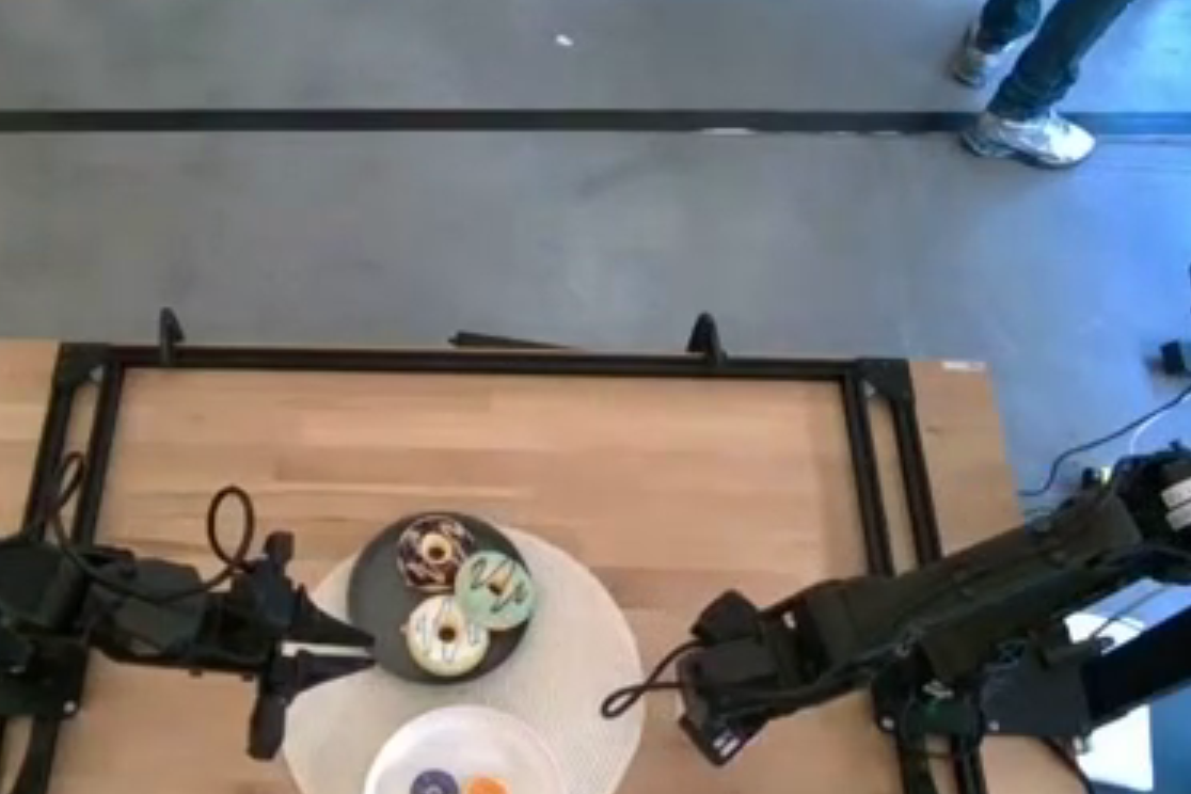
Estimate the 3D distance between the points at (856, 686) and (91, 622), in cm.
56.3
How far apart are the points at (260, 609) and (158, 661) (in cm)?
10.3
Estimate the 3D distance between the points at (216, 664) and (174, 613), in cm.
9.8
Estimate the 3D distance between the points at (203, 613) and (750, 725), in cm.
48.8
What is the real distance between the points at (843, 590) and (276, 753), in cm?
44.3
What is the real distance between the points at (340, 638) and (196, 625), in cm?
12.4
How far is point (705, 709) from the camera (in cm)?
80.9
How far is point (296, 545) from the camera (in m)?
0.842
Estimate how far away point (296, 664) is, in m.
0.801
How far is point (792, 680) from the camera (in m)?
0.780
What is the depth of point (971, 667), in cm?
88.5
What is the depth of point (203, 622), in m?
0.785
